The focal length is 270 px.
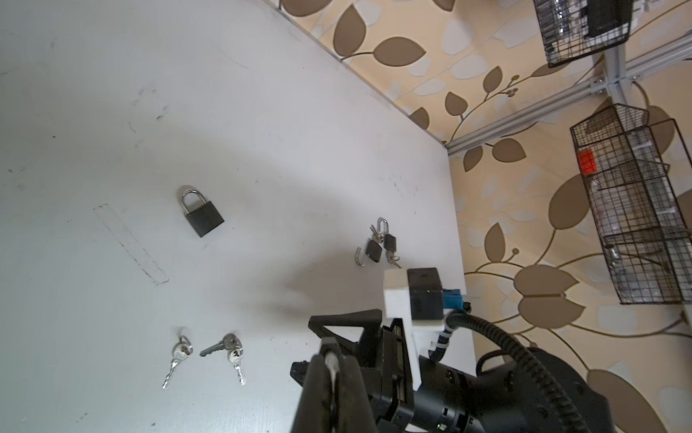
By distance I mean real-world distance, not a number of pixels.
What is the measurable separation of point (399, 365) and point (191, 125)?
1.118 feet

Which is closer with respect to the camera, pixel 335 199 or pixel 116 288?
pixel 116 288

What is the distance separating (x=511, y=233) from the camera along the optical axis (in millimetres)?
788

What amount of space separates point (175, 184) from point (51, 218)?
0.103 meters

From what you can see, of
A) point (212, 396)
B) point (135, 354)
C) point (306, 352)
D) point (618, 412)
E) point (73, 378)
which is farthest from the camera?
point (618, 412)

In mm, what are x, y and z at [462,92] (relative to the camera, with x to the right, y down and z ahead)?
(310, -310, 728)

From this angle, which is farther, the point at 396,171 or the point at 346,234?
the point at 396,171

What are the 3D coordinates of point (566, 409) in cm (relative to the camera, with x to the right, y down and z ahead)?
(11.5, 9.4, 14.1)

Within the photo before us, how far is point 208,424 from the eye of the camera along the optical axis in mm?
265

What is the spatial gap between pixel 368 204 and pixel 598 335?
0.607m

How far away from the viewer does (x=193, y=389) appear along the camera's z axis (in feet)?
0.863

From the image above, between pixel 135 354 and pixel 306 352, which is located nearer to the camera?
pixel 135 354

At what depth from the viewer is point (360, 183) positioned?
53.3 centimetres

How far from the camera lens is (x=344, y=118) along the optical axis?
0.544 metres

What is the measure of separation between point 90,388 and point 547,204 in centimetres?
94.2

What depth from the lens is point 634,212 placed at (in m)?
0.580

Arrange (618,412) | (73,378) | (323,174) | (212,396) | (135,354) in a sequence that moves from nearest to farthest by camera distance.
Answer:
(73,378) → (135,354) → (212,396) → (323,174) → (618,412)

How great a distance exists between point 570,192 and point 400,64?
21.19 inches

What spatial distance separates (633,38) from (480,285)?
2.072ft

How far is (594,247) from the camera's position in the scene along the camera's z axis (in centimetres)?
66.0

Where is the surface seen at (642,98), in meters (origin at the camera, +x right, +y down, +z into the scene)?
(0.692, -0.258, 0.653)

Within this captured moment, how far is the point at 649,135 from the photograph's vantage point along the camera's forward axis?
0.611 m

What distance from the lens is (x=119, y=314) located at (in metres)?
0.235
